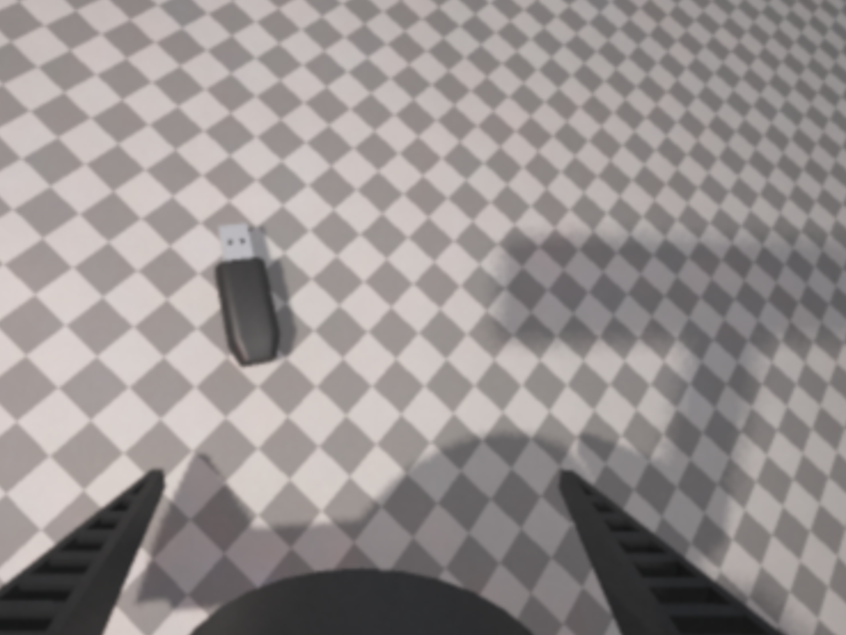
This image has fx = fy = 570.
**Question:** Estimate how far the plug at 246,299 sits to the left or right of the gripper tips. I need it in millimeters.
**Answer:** 32 mm left

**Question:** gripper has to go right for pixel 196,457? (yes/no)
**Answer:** no

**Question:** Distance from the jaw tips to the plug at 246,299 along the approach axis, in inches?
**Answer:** 1.5 in

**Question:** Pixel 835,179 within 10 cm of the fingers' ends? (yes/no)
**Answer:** no

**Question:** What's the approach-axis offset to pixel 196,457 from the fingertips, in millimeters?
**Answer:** 16 mm

